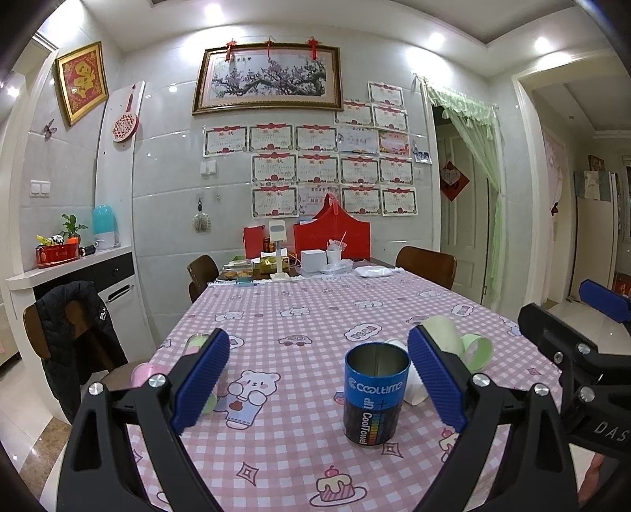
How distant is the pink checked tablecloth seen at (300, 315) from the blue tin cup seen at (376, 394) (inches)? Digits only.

16.8

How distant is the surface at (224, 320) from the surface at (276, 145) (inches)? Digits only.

45.1

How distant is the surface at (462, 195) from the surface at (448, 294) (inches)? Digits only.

75.3

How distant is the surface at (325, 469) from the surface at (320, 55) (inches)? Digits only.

77.1

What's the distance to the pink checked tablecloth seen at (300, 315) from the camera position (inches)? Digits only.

24.0

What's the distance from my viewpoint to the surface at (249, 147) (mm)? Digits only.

1304

